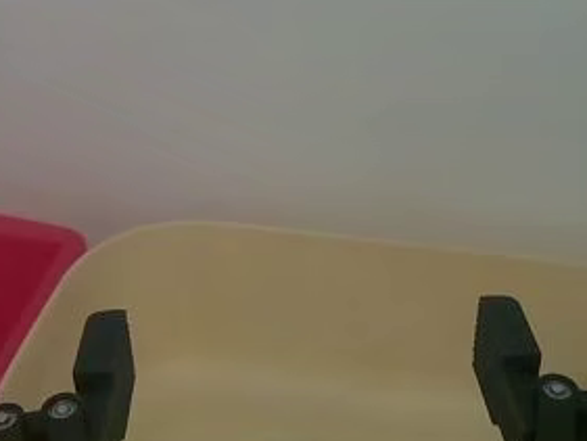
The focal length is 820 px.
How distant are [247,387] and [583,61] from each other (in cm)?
20.4

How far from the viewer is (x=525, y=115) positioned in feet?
1.193

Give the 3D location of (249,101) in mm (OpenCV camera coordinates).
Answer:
(-20, -56, 380)

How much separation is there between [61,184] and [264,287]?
0.448 feet

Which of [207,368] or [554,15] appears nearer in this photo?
[554,15]

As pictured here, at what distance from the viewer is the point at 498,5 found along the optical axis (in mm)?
337

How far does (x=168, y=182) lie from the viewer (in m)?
0.417

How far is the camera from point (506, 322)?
0.172 metres

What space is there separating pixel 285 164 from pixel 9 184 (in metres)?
0.152

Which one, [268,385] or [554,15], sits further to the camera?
[268,385]

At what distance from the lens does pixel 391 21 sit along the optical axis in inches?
13.65

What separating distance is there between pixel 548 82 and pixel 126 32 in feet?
0.621

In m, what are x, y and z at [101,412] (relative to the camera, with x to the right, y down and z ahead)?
(-0.036, 0.035, 0.154)

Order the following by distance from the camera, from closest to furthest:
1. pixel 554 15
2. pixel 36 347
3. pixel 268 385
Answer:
pixel 36 347 → pixel 554 15 → pixel 268 385

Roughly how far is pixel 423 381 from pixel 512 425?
22.6 centimetres

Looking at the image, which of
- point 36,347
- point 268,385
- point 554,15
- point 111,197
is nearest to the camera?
point 36,347

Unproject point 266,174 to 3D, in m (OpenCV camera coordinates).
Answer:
(-0.013, -0.023, 0.403)

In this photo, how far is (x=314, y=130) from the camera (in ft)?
1.255

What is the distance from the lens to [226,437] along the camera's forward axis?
35.5 centimetres

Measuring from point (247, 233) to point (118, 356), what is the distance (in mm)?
188

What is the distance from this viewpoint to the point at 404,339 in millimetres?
369

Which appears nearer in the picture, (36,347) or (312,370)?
(36,347)

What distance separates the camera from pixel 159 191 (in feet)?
1.381
